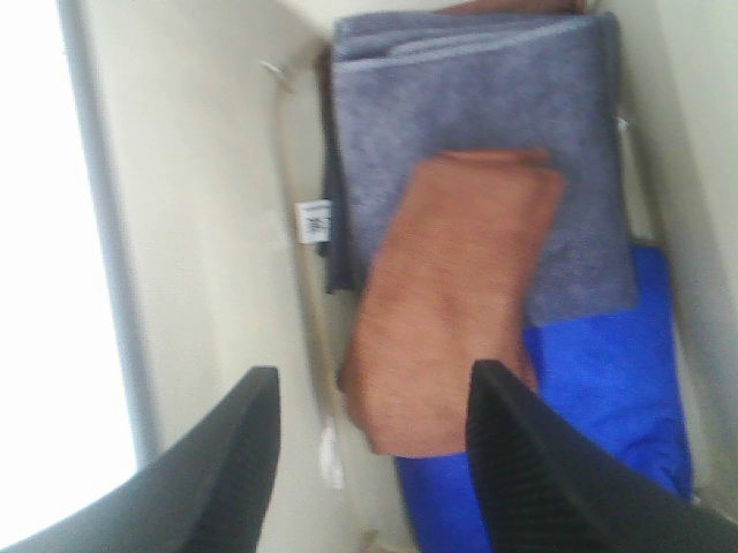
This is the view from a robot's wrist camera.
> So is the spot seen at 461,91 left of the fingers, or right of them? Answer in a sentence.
Relative to my fingers, the spot seen at 461,91 is on my right.
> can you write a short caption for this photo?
a gripper reaches into a pale bin of folded fabrics in different colors.
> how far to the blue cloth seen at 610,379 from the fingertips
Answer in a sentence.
Distance from the claw tips to the blue cloth seen at 610,379 is estimated at 0.270 meters.
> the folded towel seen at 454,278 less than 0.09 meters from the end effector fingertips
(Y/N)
N.
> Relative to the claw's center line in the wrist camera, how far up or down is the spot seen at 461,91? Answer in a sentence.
According to the wrist camera, the spot seen at 461,91 sits relative to the claw's center line at 0.040 meters up.
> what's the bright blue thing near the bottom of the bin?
a piece of cloth
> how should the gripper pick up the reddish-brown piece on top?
pinch a fold and lift gently
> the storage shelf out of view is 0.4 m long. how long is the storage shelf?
the storage shelf is 0.4 m long.
